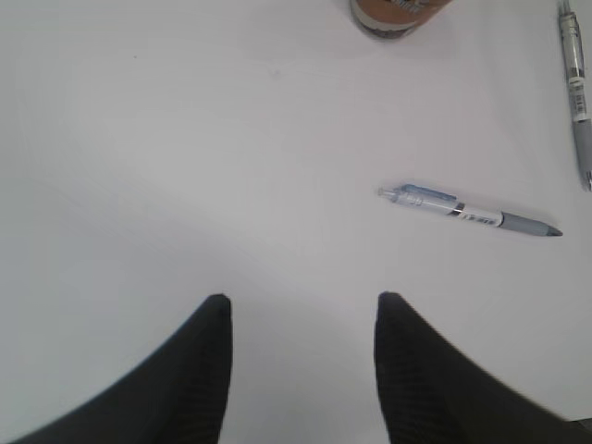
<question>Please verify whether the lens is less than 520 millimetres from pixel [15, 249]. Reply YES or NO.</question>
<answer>YES.</answer>
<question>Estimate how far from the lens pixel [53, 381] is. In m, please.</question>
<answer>About 0.265 metres.</answer>
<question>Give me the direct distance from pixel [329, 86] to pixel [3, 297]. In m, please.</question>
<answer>About 0.233 metres.</answer>
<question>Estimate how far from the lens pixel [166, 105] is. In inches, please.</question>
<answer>About 11.0 inches.</answer>
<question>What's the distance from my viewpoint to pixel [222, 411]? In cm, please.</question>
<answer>About 10.7 centimetres.</answer>
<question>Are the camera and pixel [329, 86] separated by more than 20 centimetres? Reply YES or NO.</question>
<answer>YES.</answer>
